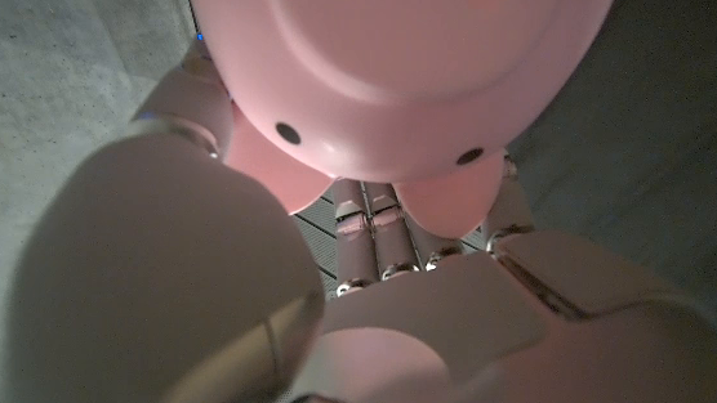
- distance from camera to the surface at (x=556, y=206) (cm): 61.1
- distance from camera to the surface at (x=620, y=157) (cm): 50.5
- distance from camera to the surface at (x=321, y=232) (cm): 154.7
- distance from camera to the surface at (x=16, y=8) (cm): 61.0
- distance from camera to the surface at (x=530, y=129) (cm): 55.4
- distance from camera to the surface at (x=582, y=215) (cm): 59.5
